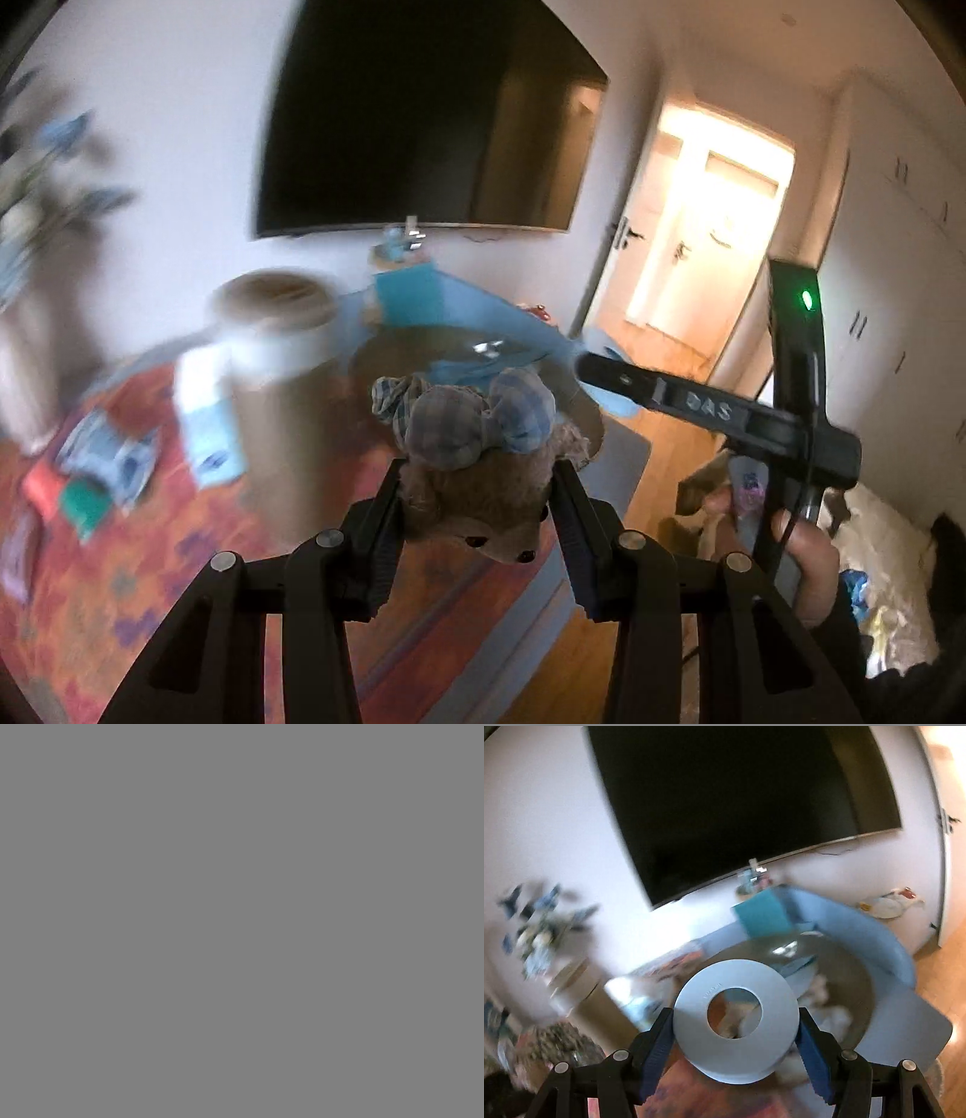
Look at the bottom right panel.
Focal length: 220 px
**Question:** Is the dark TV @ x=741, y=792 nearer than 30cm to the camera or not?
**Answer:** No.

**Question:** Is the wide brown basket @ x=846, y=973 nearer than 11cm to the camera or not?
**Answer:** No.

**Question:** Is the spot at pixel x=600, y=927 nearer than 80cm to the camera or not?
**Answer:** Yes.

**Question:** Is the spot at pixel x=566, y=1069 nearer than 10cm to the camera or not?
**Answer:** Yes.

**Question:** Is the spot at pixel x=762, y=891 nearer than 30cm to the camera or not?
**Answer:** No.

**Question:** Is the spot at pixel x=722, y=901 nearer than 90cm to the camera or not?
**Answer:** Yes.

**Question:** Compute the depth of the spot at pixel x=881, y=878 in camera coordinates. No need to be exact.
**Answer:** 81cm.

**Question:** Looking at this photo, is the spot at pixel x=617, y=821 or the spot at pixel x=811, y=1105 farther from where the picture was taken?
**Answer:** The spot at pixel x=617, y=821.

